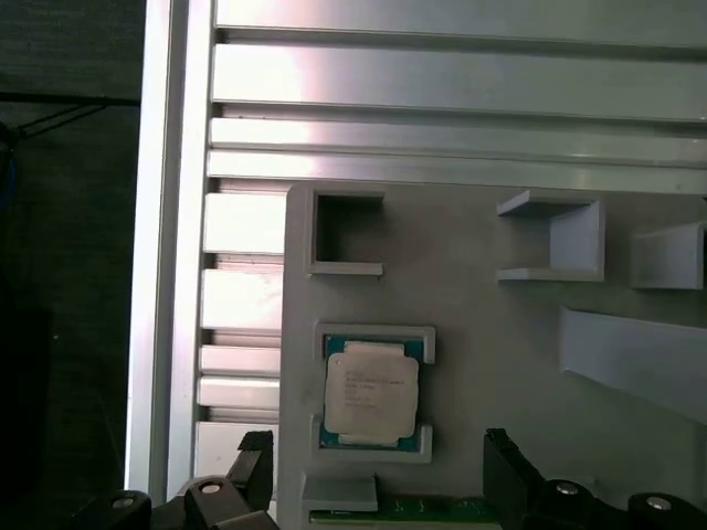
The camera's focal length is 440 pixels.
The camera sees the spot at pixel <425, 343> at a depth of 20.9 centimetres.
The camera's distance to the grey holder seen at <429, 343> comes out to 20.9 centimetres.
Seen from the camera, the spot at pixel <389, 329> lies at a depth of 20.9 centimetres.
